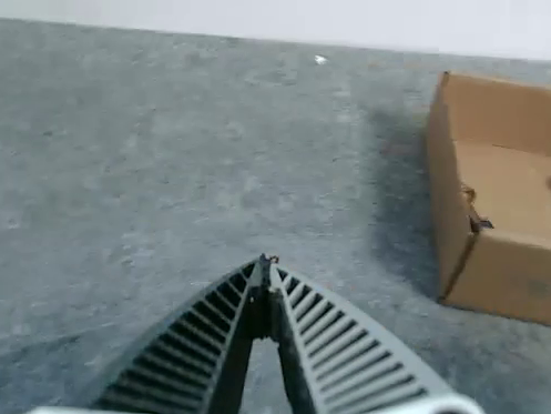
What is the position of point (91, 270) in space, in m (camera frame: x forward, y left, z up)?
(0.250, 0.090, -0.031)

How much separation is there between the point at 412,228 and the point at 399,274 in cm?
3.8

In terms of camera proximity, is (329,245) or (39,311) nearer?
(39,311)

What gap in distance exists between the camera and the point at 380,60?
43.5 centimetres

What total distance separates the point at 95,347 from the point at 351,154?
0.640ft

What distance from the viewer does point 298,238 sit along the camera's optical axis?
0.274 meters

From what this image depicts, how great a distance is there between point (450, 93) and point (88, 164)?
234 millimetres

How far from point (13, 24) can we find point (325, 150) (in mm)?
292

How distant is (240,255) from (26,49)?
26.8 cm

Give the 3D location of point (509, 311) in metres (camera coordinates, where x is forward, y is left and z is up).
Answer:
(0.241, -0.114, -0.051)

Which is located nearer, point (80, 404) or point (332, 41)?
point (80, 404)

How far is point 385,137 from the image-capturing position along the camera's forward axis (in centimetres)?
35.1

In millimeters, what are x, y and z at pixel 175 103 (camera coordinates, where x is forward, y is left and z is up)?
(360, 71, 74)

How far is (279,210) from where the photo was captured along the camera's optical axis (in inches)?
11.38

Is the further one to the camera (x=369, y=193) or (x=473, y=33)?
(x=473, y=33)

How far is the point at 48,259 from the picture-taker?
0.253 meters

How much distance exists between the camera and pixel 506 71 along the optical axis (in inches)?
17.15

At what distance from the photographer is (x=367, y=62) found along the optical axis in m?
0.430

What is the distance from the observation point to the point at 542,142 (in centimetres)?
33.9

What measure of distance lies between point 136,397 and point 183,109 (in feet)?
0.957

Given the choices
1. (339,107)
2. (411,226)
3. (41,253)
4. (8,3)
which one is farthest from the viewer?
(8,3)

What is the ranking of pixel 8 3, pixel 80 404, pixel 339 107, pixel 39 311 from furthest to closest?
pixel 8 3 → pixel 339 107 → pixel 39 311 → pixel 80 404

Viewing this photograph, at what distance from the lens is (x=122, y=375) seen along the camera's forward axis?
8.9 centimetres
